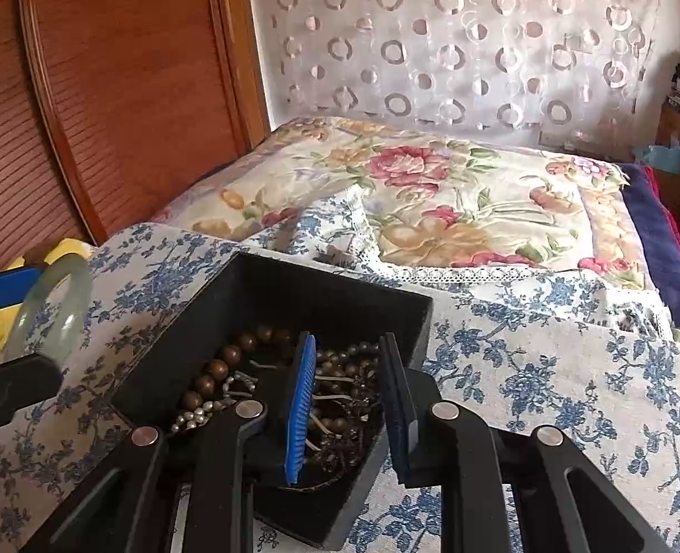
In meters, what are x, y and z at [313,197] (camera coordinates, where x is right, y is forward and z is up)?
(-0.072, 0.936, 0.218)

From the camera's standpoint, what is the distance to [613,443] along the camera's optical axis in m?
0.136

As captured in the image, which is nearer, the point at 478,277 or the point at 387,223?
the point at 478,277

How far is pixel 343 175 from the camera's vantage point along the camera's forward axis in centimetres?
102.7

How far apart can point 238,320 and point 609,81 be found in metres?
2.041

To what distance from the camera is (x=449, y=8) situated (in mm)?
1327

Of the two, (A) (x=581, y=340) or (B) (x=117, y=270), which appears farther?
(B) (x=117, y=270)

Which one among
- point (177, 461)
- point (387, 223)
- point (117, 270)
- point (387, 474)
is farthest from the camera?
point (387, 223)

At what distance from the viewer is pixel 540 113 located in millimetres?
1505

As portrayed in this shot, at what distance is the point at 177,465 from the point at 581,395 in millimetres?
213

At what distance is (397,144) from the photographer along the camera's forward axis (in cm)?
116.2

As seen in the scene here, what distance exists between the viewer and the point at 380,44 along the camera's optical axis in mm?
1612

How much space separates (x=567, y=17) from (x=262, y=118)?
1983 mm

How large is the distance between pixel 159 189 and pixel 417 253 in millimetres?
809

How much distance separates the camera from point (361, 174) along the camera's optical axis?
102.0 centimetres

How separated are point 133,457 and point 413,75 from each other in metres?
2.039

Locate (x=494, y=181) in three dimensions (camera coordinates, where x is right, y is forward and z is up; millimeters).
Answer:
(461, 927, 277)

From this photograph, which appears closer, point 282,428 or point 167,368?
point 282,428

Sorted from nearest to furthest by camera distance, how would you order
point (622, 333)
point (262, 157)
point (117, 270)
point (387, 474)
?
point (387, 474)
point (622, 333)
point (117, 270)
point (262, 157)

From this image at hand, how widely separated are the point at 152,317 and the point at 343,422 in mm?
194

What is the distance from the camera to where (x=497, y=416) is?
0.170 m

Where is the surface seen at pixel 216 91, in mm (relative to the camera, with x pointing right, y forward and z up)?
(-455, 1068, 665)

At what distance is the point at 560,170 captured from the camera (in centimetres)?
93.3
